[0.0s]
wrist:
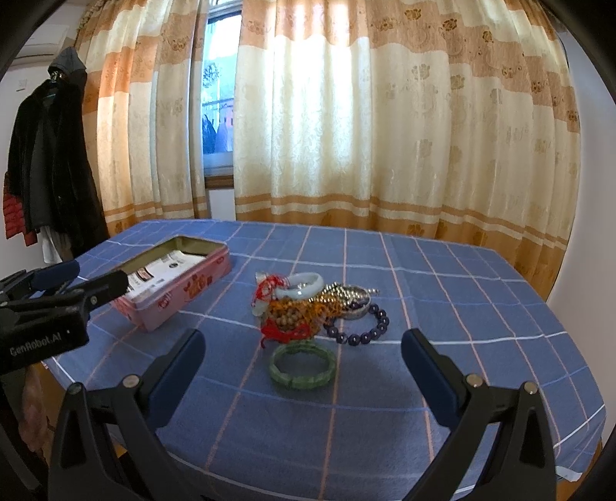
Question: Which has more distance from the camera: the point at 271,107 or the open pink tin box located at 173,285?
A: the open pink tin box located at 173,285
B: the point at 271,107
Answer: B

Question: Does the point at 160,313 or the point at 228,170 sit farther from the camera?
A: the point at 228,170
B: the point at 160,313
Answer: A

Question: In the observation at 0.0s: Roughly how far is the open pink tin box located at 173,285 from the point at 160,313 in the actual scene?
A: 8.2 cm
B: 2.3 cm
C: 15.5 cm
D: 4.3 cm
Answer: D

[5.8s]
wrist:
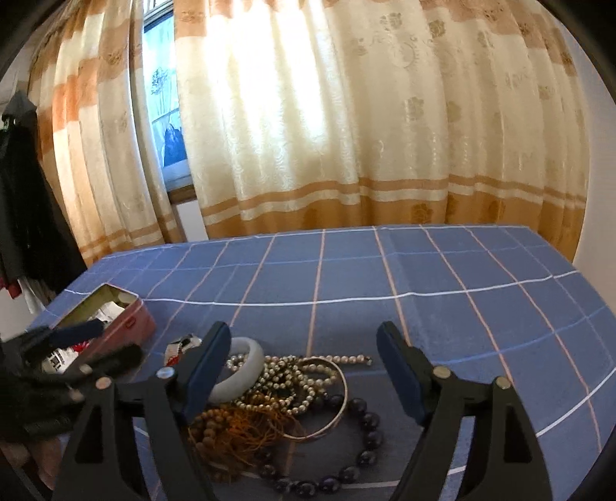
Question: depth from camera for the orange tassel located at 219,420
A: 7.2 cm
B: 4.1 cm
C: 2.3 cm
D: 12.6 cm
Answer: D

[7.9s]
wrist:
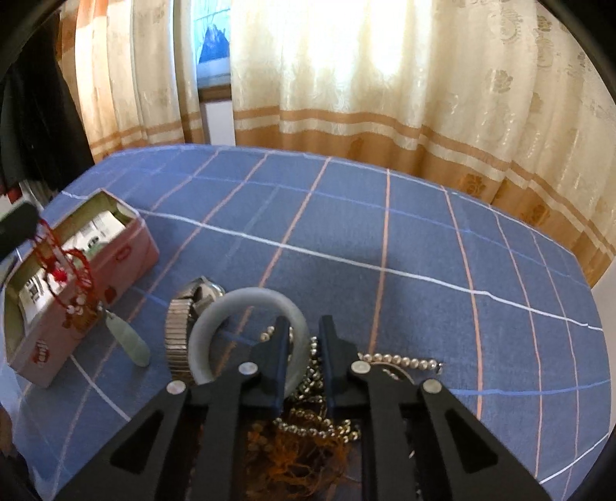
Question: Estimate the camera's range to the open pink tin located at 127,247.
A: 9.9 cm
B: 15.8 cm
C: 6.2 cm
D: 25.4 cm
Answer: B

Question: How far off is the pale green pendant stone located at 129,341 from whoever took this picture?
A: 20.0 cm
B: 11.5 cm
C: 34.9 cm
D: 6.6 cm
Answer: B

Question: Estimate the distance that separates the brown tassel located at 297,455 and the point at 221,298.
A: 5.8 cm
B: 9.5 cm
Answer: B

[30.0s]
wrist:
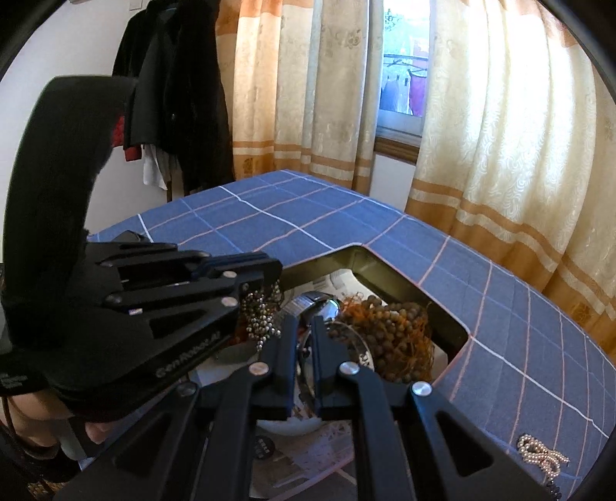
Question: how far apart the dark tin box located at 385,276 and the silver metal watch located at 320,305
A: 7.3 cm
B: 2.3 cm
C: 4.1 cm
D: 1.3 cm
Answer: A

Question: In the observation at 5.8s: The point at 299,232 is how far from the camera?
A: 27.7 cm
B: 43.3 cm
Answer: B

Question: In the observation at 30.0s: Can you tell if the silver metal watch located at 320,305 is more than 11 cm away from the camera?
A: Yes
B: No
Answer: A

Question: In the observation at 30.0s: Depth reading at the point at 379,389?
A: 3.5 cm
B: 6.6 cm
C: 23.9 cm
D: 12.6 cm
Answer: B

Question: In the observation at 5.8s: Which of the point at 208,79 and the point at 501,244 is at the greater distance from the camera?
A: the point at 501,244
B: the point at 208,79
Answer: B

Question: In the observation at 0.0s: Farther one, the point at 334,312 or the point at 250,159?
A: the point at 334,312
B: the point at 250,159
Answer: B

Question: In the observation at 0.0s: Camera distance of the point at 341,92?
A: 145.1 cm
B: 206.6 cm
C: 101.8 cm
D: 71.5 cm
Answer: D

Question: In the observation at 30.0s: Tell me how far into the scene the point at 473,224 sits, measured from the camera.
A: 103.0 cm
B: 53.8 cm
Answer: B

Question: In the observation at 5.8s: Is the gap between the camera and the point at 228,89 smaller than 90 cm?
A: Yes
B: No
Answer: A

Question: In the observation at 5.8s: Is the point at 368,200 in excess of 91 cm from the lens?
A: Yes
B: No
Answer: B

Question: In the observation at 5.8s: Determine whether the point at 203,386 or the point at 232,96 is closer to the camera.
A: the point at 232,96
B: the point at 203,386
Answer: B

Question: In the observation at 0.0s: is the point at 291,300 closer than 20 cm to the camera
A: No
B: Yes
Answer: A

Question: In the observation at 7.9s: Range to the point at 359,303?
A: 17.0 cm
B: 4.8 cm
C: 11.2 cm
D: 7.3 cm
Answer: A

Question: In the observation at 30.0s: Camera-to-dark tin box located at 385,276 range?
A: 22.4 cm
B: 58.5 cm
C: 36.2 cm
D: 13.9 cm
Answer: A

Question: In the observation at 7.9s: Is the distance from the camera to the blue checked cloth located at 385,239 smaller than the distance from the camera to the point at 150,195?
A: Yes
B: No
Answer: A

